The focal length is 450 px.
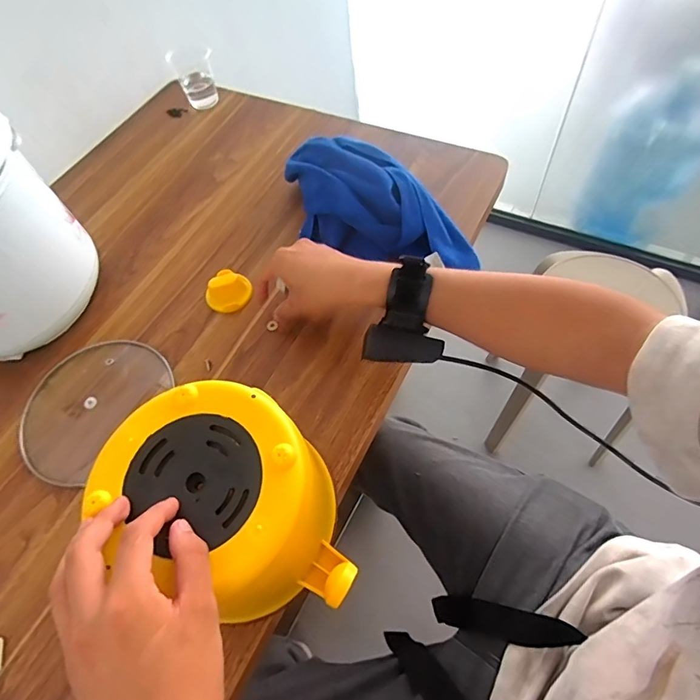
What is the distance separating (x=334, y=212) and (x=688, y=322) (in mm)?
355

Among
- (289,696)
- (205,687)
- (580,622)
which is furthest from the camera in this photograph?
(289,696)

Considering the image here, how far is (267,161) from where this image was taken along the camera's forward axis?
66.2 centimetres

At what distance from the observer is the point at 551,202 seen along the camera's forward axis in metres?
1.438

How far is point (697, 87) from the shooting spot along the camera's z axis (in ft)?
3.229

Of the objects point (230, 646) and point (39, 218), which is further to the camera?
point (39, 218)

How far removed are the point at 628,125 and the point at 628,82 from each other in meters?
0.095

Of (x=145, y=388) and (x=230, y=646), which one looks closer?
(x=230, y=646)

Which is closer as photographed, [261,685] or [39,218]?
[39,218]

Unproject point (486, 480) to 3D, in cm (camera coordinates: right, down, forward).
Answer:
(17.6, 16.9, 58.2)

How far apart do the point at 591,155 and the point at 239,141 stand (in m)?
0.999

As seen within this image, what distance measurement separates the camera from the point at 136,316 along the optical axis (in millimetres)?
533

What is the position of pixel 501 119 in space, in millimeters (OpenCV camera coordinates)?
(507, -773, 1509)

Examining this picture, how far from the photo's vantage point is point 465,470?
59.2 cm

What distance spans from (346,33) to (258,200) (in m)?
1.040

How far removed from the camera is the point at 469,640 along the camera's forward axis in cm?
49.0

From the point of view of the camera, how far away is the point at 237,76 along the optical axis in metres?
1.299

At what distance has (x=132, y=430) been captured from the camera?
33.1cm

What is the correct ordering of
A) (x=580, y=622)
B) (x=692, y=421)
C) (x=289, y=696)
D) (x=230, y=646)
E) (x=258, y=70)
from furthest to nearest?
(x=258, y=70) > (x=289, y=696) > (x=580, y=622) > (x=230, y=646) > (x=692, y=421)

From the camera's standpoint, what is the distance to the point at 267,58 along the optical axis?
130.2 cm

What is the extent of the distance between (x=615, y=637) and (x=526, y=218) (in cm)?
135.1

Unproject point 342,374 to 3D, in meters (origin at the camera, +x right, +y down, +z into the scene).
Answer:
(-0.008, 0.026, 0.474)

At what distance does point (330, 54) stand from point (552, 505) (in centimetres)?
139.5
